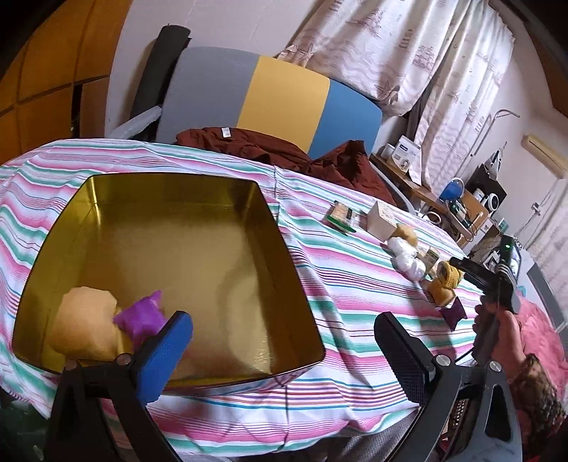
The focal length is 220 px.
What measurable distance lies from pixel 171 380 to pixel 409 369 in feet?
0.583

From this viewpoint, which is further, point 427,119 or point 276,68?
point 427,119

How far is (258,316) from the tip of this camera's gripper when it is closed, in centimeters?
10.4

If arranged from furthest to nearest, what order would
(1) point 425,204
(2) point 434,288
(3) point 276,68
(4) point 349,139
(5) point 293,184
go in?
1. (1) point 425,204
2. (4) point 349,139
3. (3) point 276,68
4. (5) point 293,184
5. (2) point 434,288

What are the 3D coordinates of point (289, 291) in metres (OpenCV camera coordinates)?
(0.008, 0.045, 0.224)

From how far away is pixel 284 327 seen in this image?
22.4cm

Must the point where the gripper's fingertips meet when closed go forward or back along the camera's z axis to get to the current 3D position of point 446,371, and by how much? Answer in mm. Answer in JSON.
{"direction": "back", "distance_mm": 77}

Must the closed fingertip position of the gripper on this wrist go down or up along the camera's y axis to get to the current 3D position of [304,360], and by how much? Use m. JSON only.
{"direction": "down", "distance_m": 0.072}

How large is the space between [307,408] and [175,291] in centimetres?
17.8

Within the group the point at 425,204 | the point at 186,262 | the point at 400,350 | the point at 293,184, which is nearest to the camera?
the point at 400,350

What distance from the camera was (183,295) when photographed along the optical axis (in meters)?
0.210

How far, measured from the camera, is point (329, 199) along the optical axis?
503mm

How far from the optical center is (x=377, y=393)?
0.637 feet

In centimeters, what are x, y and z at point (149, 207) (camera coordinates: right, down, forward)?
(-20.0, -6.2, 28.0)

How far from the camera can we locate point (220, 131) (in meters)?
0.830

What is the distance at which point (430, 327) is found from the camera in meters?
0.301

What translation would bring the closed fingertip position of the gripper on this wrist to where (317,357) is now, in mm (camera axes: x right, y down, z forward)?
(30, 57, 35)

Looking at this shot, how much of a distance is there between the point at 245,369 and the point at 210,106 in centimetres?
101.2

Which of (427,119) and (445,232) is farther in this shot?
(427,119)

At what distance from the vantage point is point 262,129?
90.9cm

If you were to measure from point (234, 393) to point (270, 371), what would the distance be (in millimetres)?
44

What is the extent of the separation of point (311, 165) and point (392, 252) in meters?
0.624

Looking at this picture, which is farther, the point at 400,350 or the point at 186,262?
the point at 186,262

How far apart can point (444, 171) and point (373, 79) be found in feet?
3.436

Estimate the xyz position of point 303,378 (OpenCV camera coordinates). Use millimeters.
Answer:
(21, 127, 185)

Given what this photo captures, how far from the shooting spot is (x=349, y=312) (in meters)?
0.272

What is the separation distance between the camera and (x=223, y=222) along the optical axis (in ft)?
1.028
